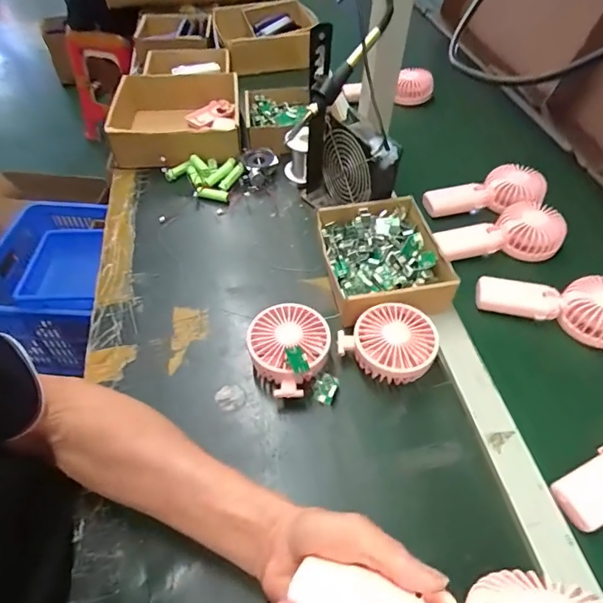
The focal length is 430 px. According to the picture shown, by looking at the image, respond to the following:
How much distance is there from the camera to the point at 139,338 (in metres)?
0.51

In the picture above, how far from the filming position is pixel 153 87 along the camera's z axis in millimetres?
788

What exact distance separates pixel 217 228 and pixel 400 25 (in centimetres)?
35.7

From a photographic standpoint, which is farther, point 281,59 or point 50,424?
point 281,59

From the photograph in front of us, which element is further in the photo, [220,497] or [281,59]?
[281,59]

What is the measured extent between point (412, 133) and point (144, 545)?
0.86m

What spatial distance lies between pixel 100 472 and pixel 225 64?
828 mm

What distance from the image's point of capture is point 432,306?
1.662 feet

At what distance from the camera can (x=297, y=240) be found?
603 mm

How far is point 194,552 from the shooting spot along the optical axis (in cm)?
37.6

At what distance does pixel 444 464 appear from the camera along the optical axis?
0.41 m

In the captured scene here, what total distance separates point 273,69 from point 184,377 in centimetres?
74.1

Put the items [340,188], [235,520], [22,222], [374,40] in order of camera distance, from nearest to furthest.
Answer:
[235,520]
[374,40]
[340,188]
[22,222]

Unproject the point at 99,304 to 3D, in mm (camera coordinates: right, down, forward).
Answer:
(-249, 4, 530)

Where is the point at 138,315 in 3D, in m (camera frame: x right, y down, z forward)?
(-0.200, 0.018, 0.527)

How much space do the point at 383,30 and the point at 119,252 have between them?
1.451 feet

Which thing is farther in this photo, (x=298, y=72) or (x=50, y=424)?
(x=298, y=72)

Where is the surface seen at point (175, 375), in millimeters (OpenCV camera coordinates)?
(-140, 82, 475)

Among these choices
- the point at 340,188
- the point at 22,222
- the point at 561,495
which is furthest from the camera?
the point at 22,222

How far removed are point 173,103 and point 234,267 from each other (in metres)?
0.43

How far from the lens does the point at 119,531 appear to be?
1.247ft

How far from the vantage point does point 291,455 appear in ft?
1.39

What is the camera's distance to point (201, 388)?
1.527 feet
